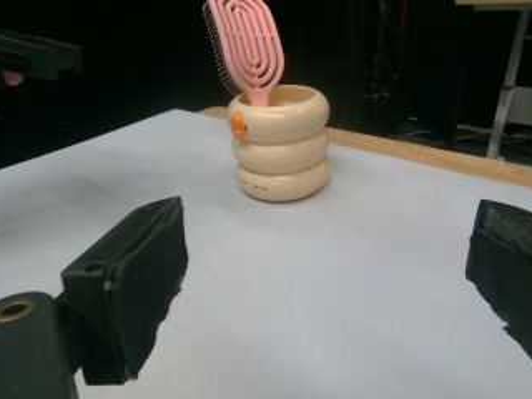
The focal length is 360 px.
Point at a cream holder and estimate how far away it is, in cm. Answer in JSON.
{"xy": [280, 132], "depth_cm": 33.1}
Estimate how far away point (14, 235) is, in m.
0.359
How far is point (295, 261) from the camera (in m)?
0.297
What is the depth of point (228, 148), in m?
0.508
